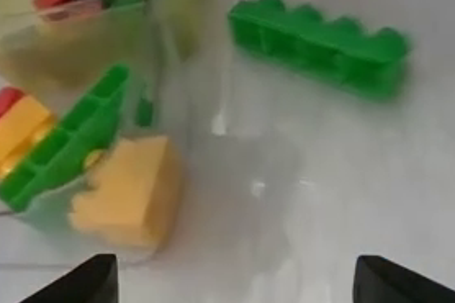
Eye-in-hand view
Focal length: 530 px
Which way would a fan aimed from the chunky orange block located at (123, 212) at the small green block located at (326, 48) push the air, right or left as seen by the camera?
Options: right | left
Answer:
right
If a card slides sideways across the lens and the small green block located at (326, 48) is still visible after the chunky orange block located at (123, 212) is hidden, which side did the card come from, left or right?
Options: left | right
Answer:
left
